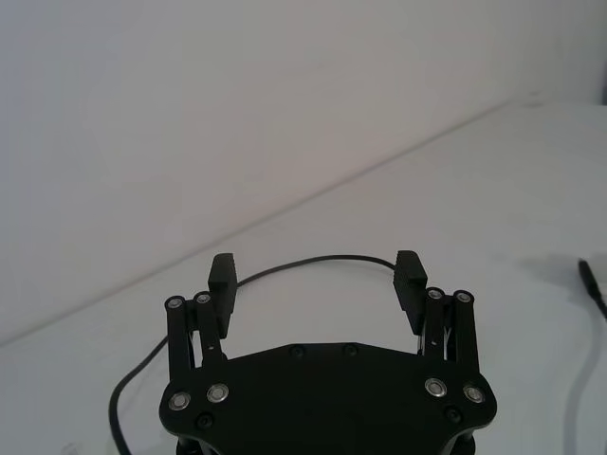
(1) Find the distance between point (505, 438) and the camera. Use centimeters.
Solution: 23cm
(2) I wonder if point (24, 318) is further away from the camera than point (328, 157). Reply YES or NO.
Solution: NO
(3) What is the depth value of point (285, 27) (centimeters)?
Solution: 44cm
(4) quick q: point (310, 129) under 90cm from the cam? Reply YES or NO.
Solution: YES
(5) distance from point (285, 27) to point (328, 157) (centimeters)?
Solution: 19cm
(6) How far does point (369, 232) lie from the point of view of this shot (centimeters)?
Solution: 45cm
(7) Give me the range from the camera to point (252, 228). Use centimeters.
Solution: 50cm
